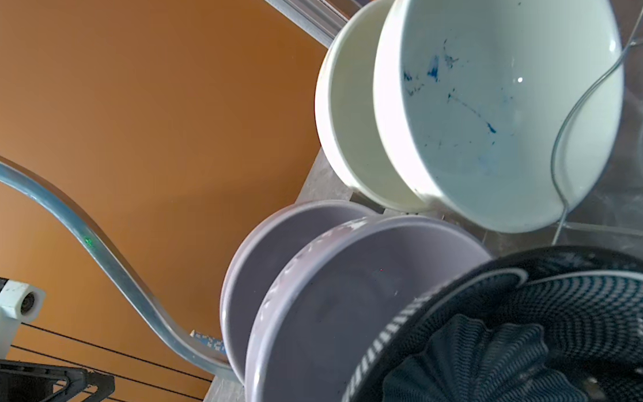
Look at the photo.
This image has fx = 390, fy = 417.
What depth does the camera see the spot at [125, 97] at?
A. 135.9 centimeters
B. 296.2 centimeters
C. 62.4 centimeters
C
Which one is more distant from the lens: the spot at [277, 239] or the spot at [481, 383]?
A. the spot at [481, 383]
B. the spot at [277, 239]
B
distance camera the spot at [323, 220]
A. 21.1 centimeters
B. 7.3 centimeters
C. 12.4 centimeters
A
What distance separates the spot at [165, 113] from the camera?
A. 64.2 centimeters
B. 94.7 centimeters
A
